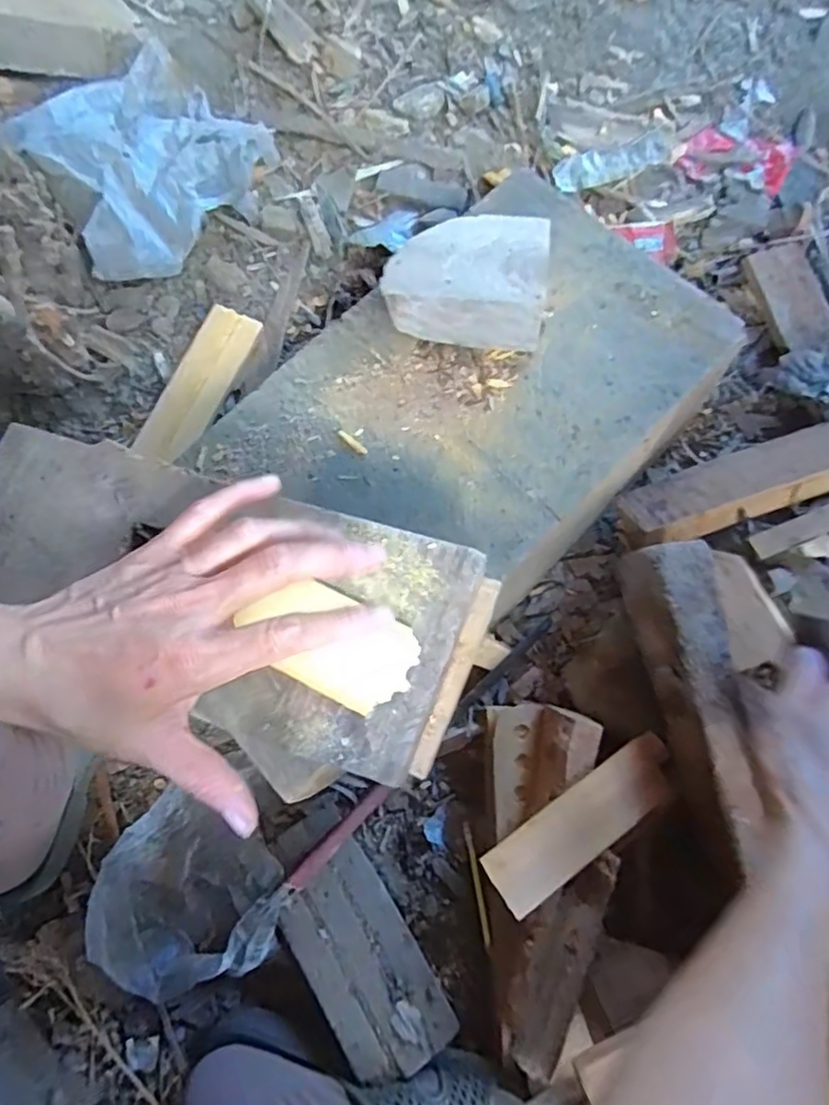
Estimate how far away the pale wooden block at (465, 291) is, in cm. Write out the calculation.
Opposite edges: (379, 285), (548, 285)
True size ≈ 12.1 cm
Size in pixels = 548 - 379 = 169 px
Focal length ≈ 640 px
Depth = focal length × true size / size in pixels = 640 × 12.1 / 169 = 45.8 cm
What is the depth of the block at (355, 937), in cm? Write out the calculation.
Opposite edges: (290, 825), (418, 1070)
True size ≈ 20.1 cm
Size in pixels = √((418 - 290)² + (1070 - 825)²) = 276 px
Depth = focal length × true size / size in pixels = 640 × 20.1 / 276 = 46.6 cm
